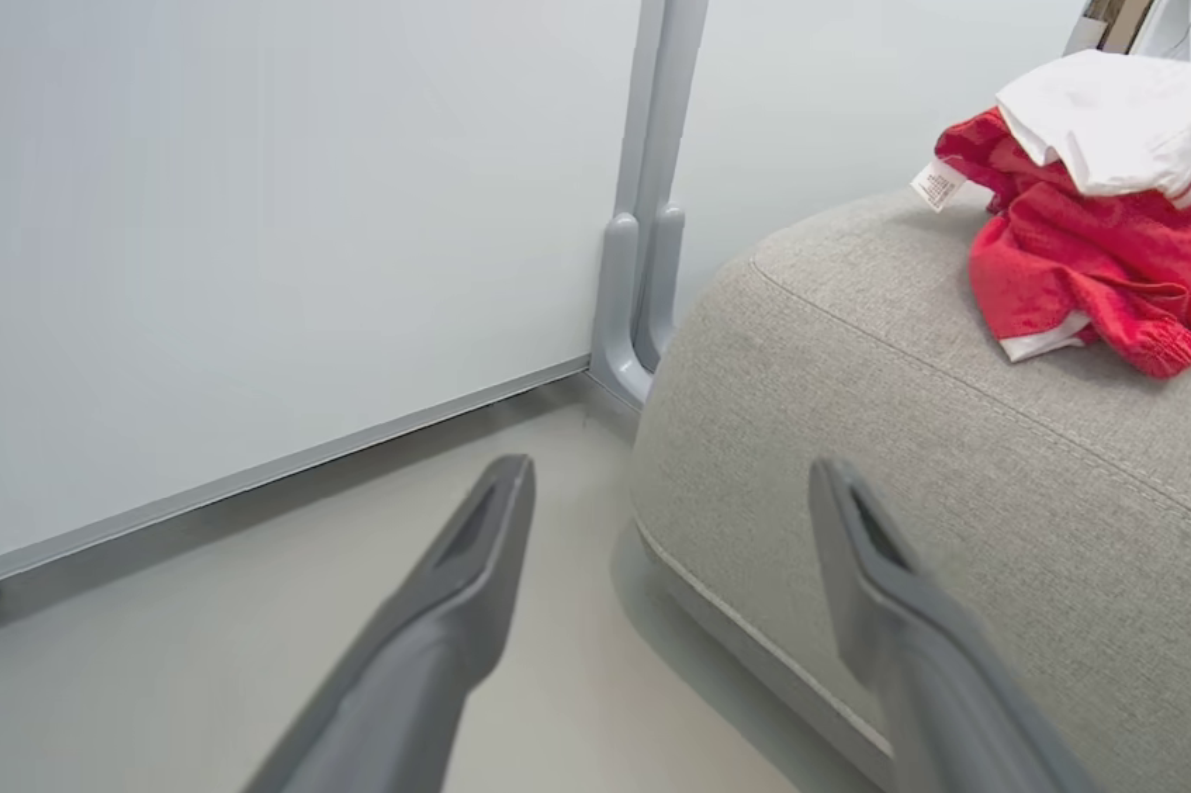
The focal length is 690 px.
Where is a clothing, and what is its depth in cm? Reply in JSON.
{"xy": [1129, 224], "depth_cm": 31.8}
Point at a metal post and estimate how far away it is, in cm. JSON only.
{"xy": [653, 170], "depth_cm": 67.8}
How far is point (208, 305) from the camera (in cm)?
45.2
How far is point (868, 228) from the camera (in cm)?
43.5
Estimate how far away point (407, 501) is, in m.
0.649
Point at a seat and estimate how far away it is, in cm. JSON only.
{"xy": [1157, 520], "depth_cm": 29.1}
